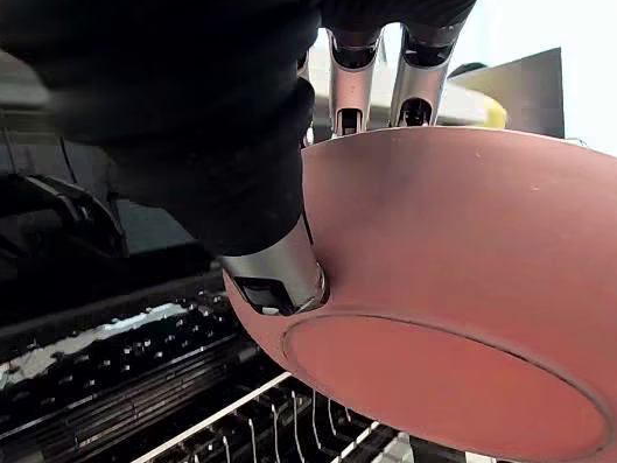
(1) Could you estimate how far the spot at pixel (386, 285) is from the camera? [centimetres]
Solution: 10.0
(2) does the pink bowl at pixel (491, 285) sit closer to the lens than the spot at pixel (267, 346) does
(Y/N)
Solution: Y.
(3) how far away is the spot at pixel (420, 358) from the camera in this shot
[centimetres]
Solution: 14.1
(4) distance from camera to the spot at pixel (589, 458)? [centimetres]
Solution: 13.4
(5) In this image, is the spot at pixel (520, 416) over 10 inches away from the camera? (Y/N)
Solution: N.
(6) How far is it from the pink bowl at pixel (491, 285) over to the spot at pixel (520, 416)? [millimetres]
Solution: 87
